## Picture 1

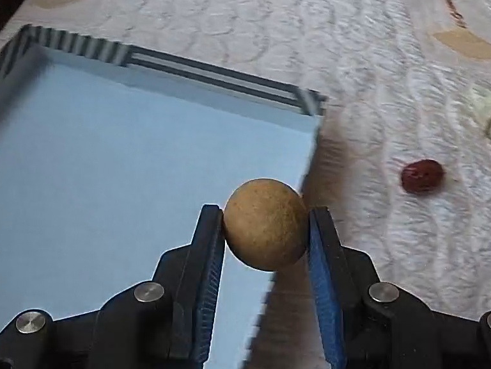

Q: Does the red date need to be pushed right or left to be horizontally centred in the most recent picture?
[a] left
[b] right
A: a
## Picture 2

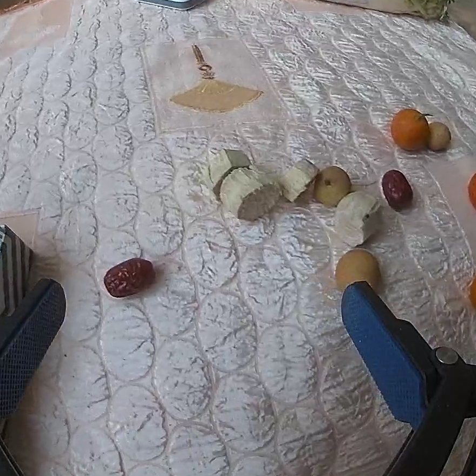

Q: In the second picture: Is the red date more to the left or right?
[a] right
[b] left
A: b
